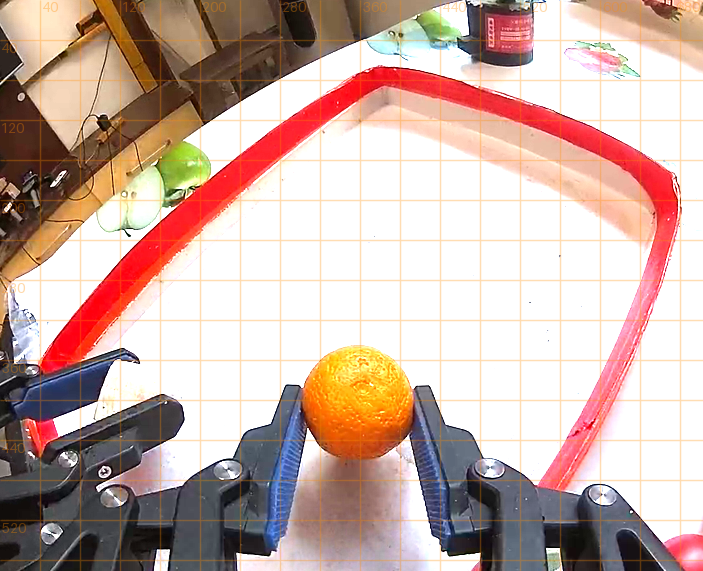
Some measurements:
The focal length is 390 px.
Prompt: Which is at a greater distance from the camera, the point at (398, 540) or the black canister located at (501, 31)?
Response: the black canister located at (501, 31)

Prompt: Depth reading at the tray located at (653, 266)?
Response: 5.1 inches

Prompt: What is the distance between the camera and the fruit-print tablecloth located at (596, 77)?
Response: 9.4 inches

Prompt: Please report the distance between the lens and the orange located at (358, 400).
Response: 4.1 inches

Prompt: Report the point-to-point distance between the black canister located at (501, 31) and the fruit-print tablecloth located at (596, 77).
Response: 3.5 inches

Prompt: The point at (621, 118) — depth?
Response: 8.1 inches

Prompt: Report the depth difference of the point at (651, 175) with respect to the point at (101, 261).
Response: -3.2 inches

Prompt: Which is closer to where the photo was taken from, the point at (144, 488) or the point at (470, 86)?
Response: the point at (144, 488)

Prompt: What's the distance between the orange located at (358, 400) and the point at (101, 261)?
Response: 8.6 inches

